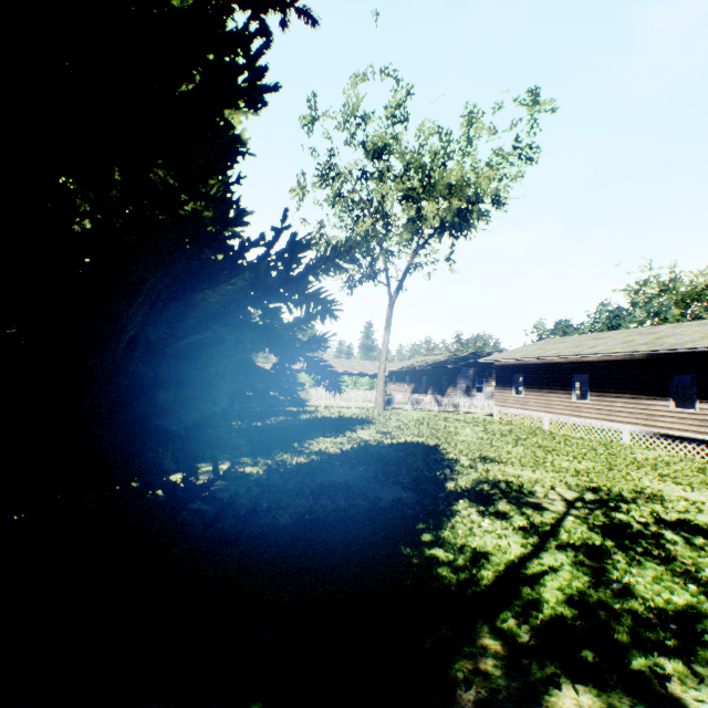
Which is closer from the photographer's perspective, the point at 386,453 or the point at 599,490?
the point at 599,490

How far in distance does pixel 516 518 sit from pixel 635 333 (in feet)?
65.7

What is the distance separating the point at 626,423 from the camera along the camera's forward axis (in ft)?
56.3

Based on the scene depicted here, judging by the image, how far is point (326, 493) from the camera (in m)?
6.76

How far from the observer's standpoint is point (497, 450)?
1278 centimetres

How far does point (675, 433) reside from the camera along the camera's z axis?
15055mm

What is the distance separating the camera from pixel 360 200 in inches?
1057

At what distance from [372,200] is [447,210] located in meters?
5.98

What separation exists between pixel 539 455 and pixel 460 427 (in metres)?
6.59

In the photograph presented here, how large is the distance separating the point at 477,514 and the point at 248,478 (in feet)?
14.8

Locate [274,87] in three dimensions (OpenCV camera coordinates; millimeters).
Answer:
(-654, -2199, 2926)

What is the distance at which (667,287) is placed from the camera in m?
40.4

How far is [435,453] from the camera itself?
11.6 metres

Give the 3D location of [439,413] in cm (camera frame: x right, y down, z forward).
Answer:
(711, 491, 2936)

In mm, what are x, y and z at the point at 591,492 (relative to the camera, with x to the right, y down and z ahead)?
(5541, 3242, 8266)

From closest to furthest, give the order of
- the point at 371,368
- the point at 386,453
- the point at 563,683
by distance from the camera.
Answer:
1. the point at 563,683
2. the point at 386,453
3. the point at 371,368

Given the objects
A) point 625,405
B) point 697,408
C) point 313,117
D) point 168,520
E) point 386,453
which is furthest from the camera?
point 313,117

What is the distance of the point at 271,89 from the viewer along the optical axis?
2922 millimetres

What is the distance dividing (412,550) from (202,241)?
173 inches

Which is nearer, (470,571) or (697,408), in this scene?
(470,571)

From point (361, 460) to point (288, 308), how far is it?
702 centimetres

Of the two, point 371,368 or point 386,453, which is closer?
point 386,453

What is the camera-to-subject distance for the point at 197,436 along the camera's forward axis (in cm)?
161
